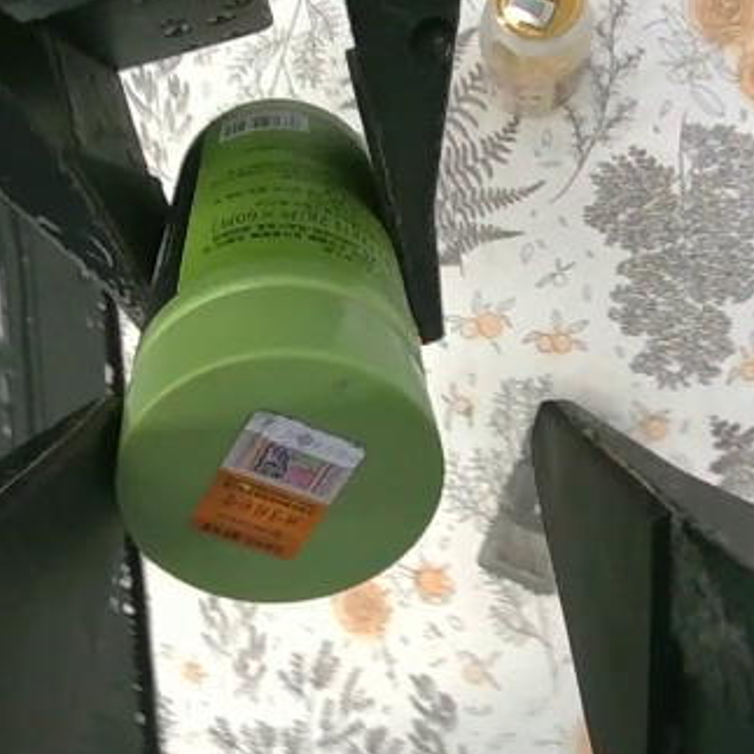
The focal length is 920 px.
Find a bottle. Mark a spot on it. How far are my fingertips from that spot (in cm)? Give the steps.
Where the fingertips would meet: at (327, 428), depth ≈ 14.9 cm
Bottle: at (540, 17), depth ≈ 37.4 cm
Forward = object depth − fingertip depth = 37.4 − 14.9 = 22.5 cm
Right of the fingertips ≈ 8.5 cm
Down from the fingertips ≈ -13.9 cm
Total distance = √(forward² + right² + down²) = √(22.5² + 8.5² + (-13.9)²) = 27.8 cm
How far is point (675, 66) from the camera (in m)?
0.46
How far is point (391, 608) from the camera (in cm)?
46.3
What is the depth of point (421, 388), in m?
0.14
